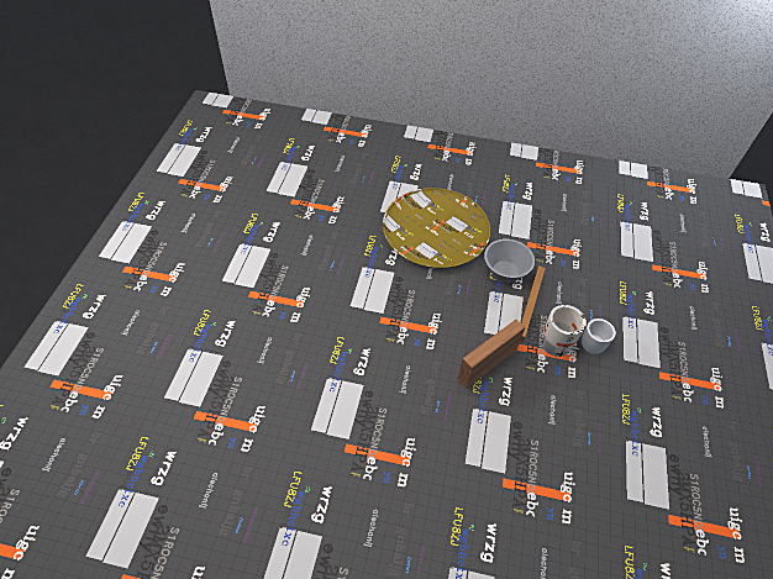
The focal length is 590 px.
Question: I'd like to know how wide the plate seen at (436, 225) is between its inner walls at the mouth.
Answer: ~18.6 centimetres

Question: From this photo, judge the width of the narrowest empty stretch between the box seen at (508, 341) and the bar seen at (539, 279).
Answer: ~1.2 centimetres

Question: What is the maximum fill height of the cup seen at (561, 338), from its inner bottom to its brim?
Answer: ~6.7 centimetres

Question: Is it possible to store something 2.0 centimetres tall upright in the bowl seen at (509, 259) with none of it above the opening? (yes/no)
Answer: yes

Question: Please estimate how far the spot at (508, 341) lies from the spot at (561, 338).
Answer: ~8.2 centimetres

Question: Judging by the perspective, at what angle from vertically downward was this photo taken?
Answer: ~37°

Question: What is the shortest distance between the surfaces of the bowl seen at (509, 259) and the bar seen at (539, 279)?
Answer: ~1.6 centimetres

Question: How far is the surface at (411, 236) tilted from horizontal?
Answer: ~0°

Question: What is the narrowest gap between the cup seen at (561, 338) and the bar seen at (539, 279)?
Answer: ~2.4 centimetres

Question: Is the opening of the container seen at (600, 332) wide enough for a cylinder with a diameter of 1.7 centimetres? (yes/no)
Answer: yes

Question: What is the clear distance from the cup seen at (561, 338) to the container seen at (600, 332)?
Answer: ~1.3 centimetres

